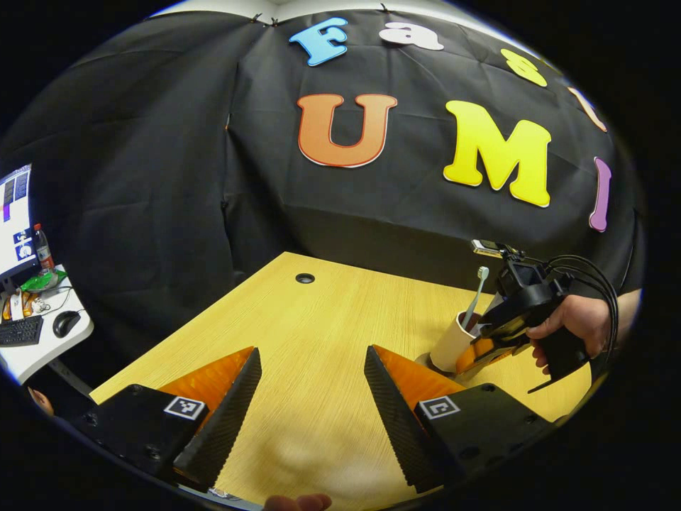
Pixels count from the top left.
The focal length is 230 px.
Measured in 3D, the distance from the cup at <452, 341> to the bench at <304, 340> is 255mm.
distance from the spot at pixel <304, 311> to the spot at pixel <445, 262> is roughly 436mm
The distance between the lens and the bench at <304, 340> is 381mm.
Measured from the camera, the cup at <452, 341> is 294mm away.
